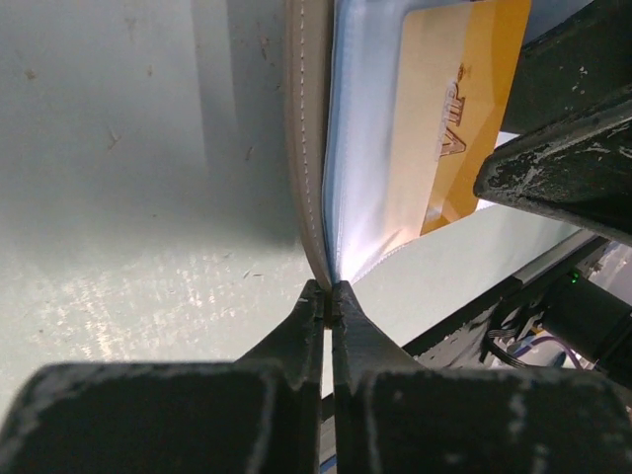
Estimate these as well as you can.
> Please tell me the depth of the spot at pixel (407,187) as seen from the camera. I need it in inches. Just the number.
5.8
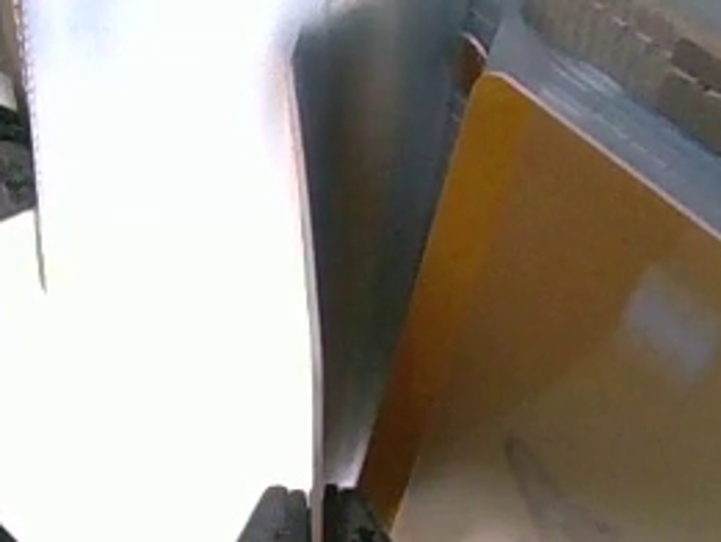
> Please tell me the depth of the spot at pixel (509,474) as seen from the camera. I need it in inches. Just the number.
5.0
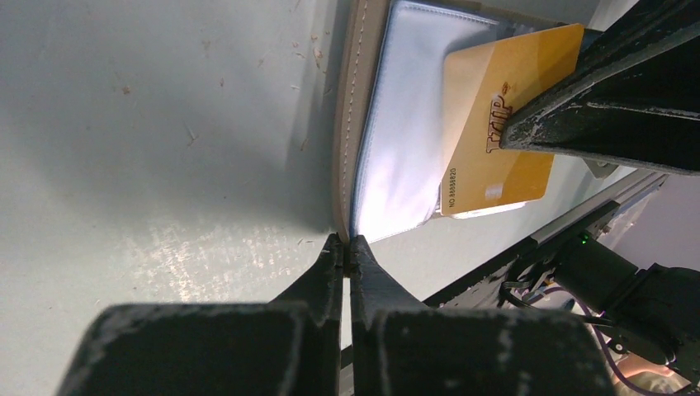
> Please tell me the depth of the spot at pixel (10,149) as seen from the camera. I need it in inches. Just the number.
3.0
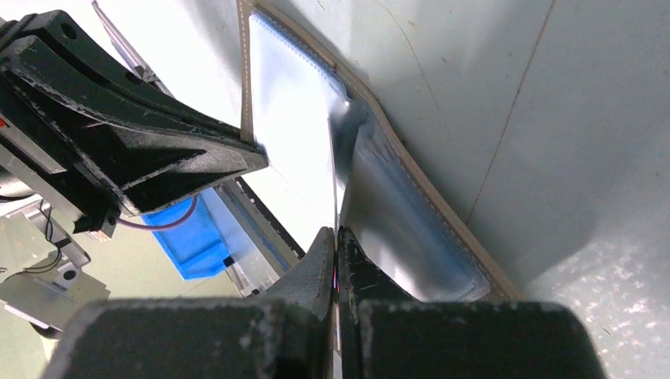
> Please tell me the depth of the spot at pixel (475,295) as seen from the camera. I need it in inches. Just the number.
4.7
